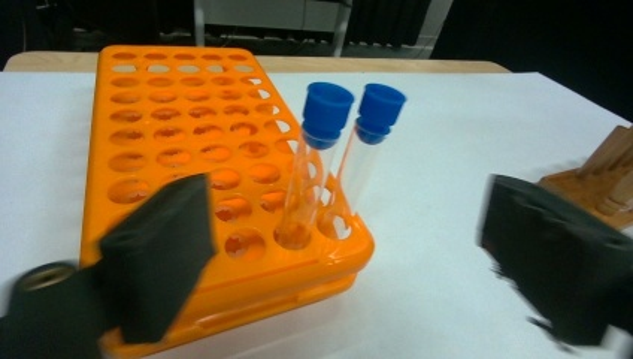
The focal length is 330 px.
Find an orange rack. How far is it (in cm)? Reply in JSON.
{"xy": [191, 115], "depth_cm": 21.9}
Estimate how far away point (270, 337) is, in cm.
16.4
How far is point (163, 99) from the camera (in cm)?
22.6
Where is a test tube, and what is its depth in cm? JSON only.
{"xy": [330, 99], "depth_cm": 10.8}
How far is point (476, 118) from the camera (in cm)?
40.9
